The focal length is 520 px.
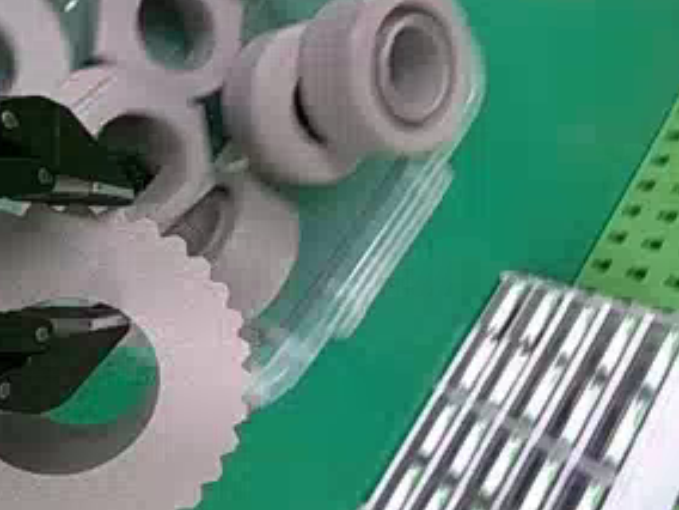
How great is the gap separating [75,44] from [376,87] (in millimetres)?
197

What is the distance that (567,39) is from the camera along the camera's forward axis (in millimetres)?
630

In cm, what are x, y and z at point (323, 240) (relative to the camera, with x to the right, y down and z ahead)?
(-1.1, -1.0, 36.7)

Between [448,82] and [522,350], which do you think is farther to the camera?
[522,350]

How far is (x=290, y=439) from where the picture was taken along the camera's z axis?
49.4 centimetres

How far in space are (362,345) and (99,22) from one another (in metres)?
0.363

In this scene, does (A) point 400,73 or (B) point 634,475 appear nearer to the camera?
(A) point 400,73

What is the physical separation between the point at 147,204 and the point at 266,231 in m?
0.071

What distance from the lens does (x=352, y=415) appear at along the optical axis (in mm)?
538

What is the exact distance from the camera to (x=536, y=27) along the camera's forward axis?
0.593 metres

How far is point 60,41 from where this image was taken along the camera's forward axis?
277mm

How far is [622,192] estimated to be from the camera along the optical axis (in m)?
0.775

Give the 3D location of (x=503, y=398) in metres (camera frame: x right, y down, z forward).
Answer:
(0.172, 0.151, 0.540)

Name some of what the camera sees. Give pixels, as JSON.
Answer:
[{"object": "toothed gear", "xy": [199, 386]}]

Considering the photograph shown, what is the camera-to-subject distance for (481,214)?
0.598 meters

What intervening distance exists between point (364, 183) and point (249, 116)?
106mm

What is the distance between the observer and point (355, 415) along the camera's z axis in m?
0.539

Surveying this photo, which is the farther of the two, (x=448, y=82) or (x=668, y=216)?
(x=668, y=216)
